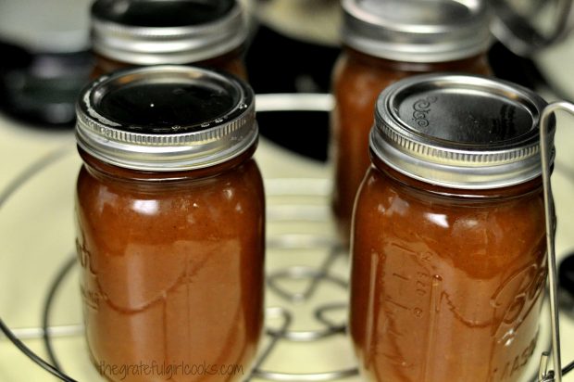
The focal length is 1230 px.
What's your best estimate of how long the metal jar lid at x=459, y=130 is, in mm?
I'd guess 71 mm.
At what distance from the camera does the metal jar lid at x=459, y=130 appear, in mm?
Roughly 496 mm from the viewpoint.
